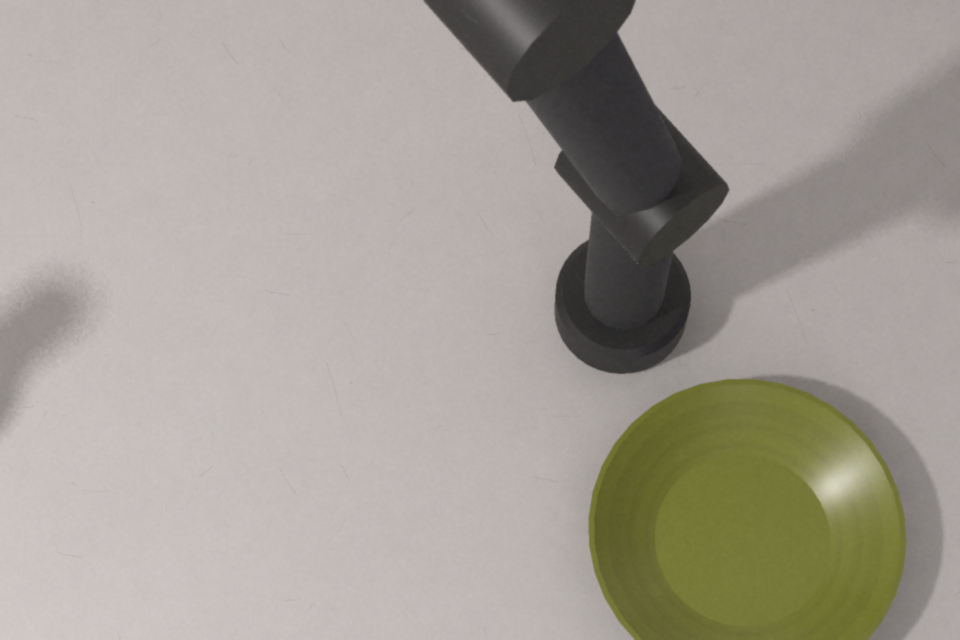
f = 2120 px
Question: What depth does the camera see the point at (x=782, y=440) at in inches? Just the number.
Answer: 44.8

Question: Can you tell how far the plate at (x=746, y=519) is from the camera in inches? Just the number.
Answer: 44.5

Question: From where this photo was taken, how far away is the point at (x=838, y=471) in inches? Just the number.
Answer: 44.4

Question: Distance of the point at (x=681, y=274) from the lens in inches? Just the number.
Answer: 44.9

